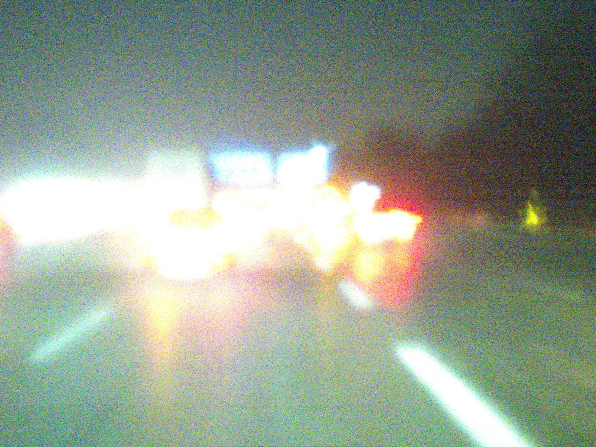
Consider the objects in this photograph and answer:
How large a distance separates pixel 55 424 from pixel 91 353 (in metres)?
4.22

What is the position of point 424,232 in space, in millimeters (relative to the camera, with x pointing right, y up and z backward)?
(4175, -296, -42348)

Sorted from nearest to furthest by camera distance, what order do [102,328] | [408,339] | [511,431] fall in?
[511,431] < [408,339] < [102,328]

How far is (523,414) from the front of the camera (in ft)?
30.8

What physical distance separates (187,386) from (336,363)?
2.07 metres

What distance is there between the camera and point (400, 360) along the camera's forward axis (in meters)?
12.6

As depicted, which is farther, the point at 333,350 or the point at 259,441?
the point at 333,350

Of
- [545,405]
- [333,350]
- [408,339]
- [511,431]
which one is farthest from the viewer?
[408,339]

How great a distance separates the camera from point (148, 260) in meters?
21.9

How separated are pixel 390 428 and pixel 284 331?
671cm

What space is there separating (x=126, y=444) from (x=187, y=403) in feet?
5.82

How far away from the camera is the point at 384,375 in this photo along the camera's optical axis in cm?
1146

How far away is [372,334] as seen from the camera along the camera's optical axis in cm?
1524

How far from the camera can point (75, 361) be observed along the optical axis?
1255cm

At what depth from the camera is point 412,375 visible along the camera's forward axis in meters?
11.6

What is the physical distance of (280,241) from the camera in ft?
150

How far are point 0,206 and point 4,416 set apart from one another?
2281cm

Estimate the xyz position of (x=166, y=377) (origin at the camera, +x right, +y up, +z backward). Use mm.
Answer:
(-1154, -1342, -11189)

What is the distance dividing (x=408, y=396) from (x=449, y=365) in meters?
1.63

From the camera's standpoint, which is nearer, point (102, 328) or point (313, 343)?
point (313, 343)

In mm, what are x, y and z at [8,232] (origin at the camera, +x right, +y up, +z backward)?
(-7110, -222, -31304)

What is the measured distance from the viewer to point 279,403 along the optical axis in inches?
396
